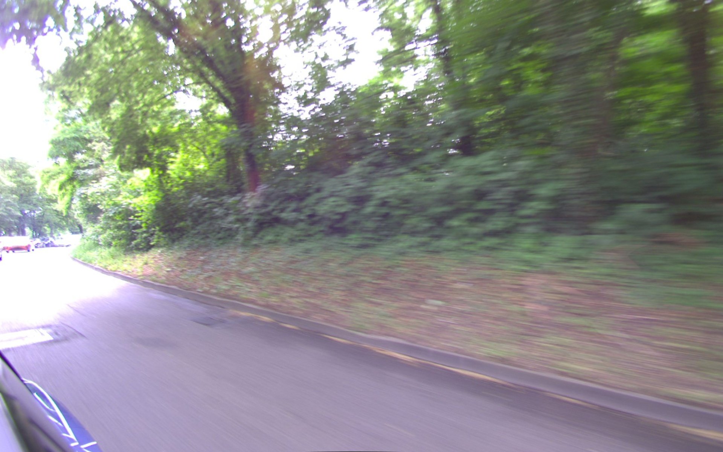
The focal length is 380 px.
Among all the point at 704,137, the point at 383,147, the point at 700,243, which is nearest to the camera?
the point at 700,243

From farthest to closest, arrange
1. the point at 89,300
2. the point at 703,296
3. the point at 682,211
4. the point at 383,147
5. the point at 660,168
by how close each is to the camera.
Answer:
the point at 383,147, the point at 89,300, the point at 660,168, the point at 682,211, the point at 703,296

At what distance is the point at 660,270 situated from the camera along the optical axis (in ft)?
15.0

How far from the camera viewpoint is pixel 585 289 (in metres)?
4.72

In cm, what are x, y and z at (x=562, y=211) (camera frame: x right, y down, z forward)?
(349, -22, 637)

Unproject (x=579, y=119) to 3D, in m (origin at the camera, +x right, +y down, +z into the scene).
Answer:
(3.06, -1.41, 5.15)

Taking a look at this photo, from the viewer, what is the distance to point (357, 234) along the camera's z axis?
8371 mm

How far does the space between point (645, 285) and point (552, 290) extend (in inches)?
39.1

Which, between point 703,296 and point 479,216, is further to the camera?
point 479,216

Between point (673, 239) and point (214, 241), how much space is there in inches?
442

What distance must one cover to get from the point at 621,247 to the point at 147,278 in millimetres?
11432

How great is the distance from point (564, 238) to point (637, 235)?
890 mm

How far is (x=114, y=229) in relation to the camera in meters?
18.4

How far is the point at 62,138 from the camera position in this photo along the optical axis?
23.7m

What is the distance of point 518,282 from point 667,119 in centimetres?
512

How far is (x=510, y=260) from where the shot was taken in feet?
19.1

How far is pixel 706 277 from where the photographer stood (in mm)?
4294

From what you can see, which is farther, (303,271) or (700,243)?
(303,271)

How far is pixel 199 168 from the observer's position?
17002mm

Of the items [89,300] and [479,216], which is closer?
[479,216]

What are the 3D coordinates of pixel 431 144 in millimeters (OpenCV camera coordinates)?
(1952, -2025, 9684)

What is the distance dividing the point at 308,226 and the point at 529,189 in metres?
5.66

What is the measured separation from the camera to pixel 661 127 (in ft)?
23.6
